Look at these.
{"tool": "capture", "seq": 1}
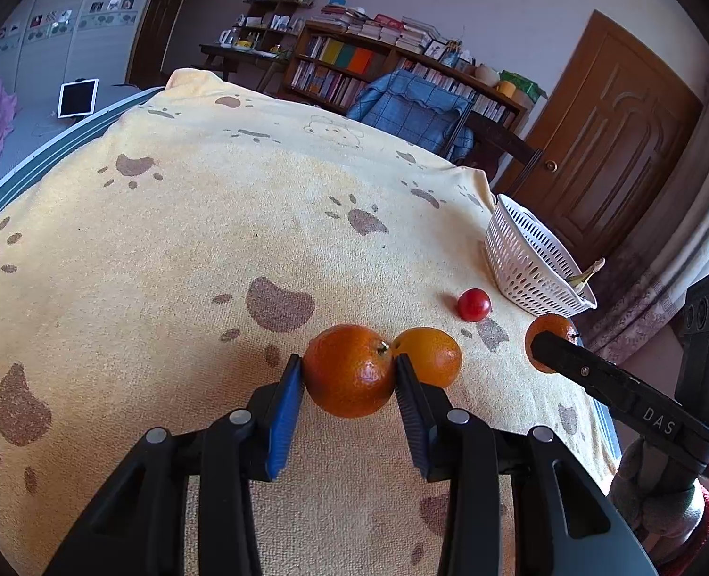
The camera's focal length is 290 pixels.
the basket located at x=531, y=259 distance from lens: 9.7 inches
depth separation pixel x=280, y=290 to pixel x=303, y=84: 60.0 inches
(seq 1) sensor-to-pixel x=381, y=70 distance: 53.2 inches
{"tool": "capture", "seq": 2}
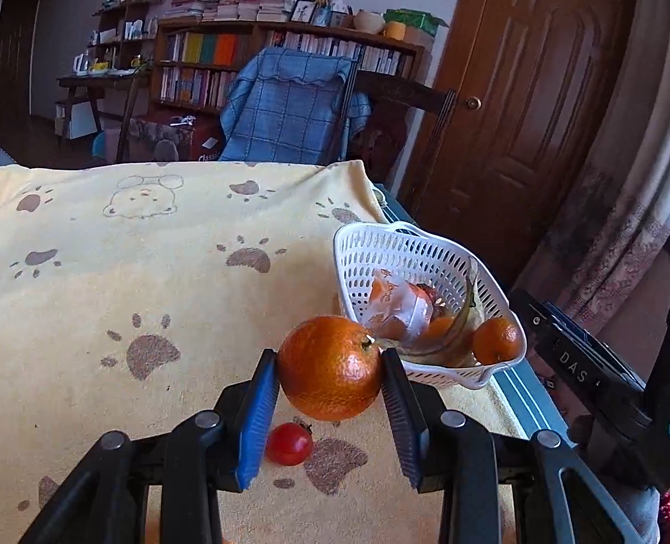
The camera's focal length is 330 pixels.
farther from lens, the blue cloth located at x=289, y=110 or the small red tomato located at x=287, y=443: the blue cloth
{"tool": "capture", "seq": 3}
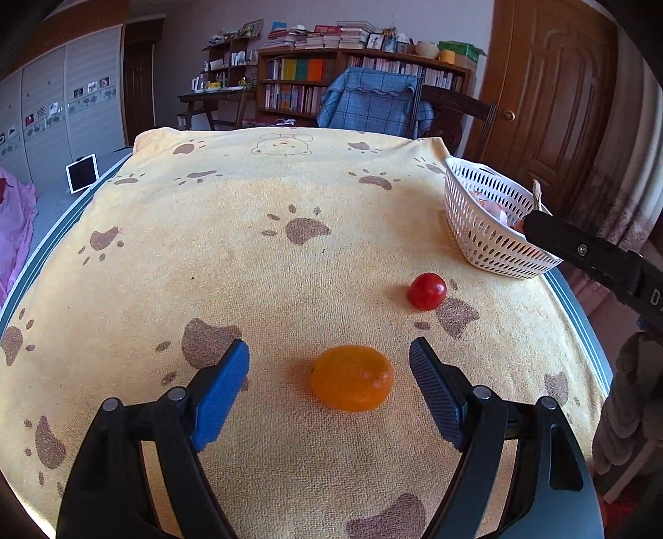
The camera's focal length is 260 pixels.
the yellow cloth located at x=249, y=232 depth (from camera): 9.1 inches
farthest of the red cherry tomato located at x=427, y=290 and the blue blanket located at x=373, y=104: the blue blanket
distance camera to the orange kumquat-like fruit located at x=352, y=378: 4.6 inches
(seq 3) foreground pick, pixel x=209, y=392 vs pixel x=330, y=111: pixel x=209, y=392
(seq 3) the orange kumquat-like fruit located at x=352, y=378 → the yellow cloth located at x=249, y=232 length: 6.7 inches
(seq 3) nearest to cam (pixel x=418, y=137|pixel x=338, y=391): pixel x=338, y=391
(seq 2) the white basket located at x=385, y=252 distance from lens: 12.8 inches
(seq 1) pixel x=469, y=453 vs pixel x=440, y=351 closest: pixel x=469, y=453
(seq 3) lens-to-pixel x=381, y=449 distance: 4.6 inches
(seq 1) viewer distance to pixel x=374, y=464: 4.9 inches
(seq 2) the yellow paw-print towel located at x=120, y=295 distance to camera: 9.7 inches
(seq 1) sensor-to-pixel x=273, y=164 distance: 10.6 inches
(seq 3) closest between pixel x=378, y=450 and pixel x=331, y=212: pixel x=378, y=450
